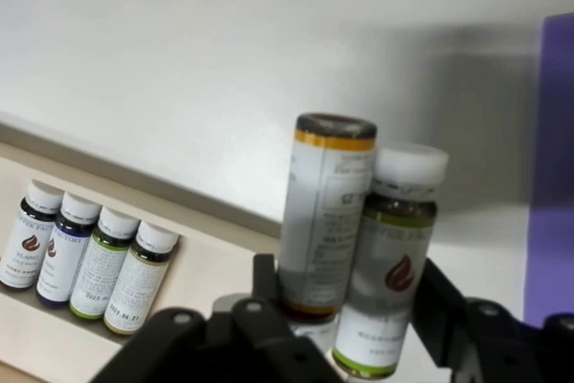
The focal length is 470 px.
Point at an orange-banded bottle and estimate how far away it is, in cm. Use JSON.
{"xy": [334, 139], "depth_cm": 13.0}
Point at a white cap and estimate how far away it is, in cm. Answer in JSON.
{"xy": [411, 163], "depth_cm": 13.8}
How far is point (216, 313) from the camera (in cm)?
13.0
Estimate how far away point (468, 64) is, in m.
0.200
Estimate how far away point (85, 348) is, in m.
0.323
